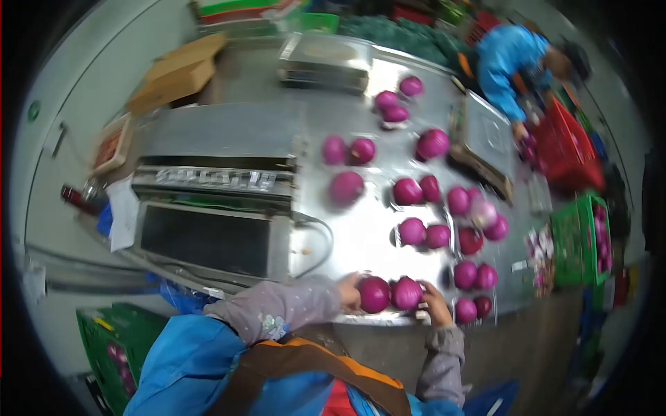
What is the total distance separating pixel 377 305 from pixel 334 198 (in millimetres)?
283

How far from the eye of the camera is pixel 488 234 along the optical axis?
1.638ft

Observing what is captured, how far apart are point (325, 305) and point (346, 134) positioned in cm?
59.5

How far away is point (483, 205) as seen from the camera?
492 millimetres

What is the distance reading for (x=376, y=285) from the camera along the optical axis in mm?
460

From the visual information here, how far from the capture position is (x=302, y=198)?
592mm

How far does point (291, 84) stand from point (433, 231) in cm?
67.3

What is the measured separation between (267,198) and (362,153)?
11.24 inches

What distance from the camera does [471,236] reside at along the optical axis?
518 mm

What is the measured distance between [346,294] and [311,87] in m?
0.668

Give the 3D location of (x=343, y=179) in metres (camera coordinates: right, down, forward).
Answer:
(0.022, -0.060, 0.526)

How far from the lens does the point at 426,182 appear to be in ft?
1.888

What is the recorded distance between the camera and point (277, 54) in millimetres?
618

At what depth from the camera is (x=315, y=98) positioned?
700mm

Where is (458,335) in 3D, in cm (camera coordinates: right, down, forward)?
(25.7, 27.5, 32.7)

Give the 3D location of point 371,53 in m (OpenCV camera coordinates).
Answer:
(0.153, -0.630, 0.727)

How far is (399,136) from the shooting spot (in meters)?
0.664
